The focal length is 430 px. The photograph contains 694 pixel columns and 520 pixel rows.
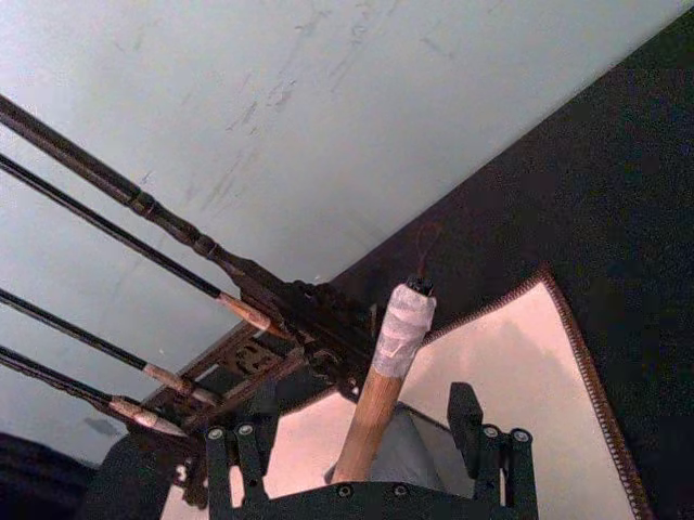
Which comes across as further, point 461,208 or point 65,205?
point 461,208

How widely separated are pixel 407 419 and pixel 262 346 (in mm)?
140

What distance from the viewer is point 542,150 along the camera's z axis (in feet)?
1.06

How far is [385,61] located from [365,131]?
6.0cm

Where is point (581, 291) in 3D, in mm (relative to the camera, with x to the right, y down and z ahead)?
(130, 17, 232)

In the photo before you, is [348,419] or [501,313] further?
[348,419]

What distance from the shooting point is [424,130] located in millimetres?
365

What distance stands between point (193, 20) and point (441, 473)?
0.34 metres

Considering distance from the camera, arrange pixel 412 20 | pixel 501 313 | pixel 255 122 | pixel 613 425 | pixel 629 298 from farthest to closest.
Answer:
1. pixel 255 122
2. pixel 412 20
3. pixel 501 313
4. pixel 629 298
5. pixel 613 425

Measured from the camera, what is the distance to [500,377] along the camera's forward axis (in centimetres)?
23.9

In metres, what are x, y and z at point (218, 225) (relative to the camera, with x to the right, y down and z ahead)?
(-0.134, -0.037, 0.454)

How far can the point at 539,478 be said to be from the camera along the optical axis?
19.4 centimetres

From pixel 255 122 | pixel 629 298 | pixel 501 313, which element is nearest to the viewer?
pixel 629 298

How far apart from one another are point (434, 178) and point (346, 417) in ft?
0.73

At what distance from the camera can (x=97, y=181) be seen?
227 mm

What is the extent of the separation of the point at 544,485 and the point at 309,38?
323mm

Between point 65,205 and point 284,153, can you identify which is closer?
point 65,205

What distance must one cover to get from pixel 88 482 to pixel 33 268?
0.65 m

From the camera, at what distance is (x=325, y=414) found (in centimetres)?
34.7

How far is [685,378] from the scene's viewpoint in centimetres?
17.4

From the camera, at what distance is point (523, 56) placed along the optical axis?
12.57 inches

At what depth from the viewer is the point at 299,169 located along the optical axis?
0.40m

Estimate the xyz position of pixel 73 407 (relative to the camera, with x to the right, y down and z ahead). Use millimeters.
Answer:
(-493, 269, 769)
